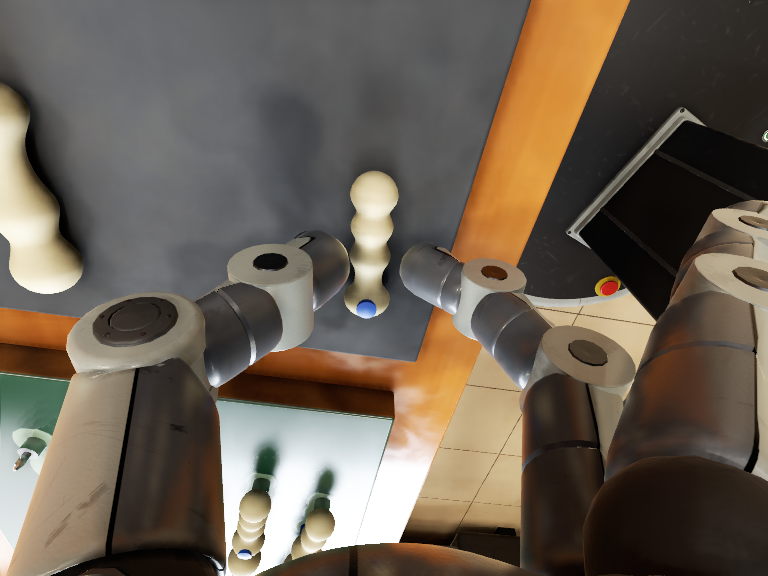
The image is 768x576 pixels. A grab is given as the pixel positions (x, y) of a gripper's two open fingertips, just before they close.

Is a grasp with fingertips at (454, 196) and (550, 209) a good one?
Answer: No

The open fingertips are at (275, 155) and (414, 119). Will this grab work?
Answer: No

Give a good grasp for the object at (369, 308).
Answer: [[323, 237], [418, 245]]

